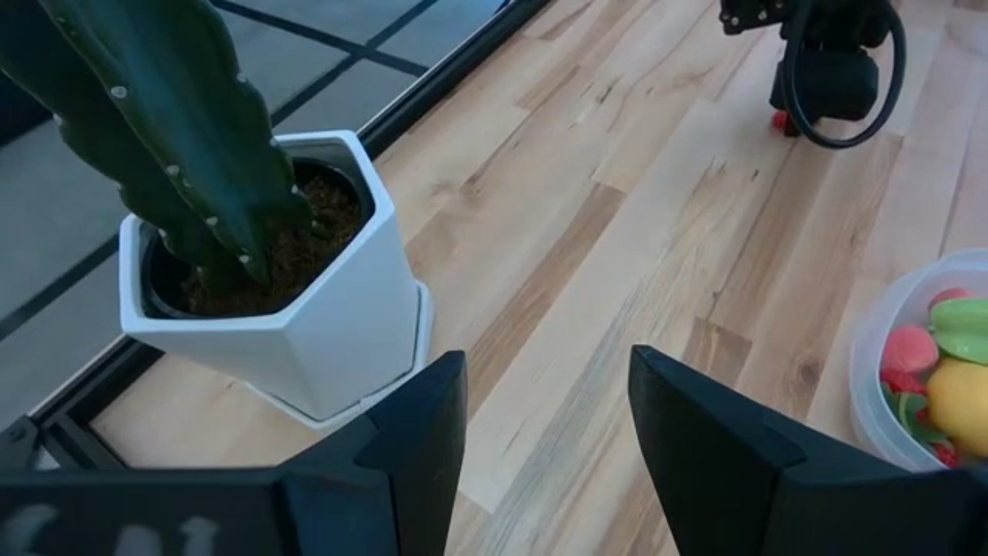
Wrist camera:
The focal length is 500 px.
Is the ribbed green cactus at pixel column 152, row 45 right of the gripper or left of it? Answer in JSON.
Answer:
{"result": "left"}
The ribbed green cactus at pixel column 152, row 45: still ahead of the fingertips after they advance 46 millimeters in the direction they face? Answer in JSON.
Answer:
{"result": true}
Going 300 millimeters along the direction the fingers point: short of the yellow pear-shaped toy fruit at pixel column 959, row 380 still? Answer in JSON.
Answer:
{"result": false}
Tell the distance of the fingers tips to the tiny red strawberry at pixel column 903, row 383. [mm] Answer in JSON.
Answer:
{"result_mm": 289}
